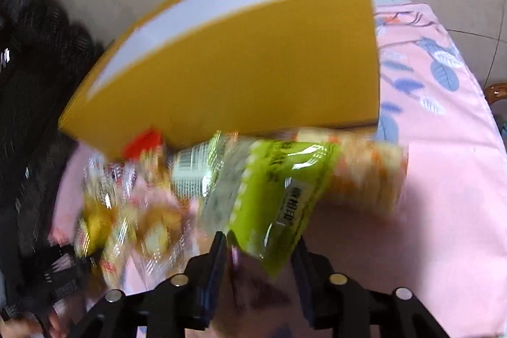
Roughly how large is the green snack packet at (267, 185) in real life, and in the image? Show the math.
True size ≈ 6.4 cm
Opposite edges: (237, 246), (291, 141)
Apparent size = √((291 − 237)² + (246 − 141)²) = 118 px
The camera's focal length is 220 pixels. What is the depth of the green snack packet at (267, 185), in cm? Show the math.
Distance from the camera = focal length × true size ÷ apparent size = 220 × 6.4 ÷ 118 = 11.9 cm
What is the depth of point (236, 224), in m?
0.12
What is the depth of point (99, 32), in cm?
34.8
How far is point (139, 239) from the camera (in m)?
0.18
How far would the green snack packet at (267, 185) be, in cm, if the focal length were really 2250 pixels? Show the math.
Distance from the camera = focal length × true size ÷ apparent size = 2250 × 6.4 ÷ 118 = 122.0 cm
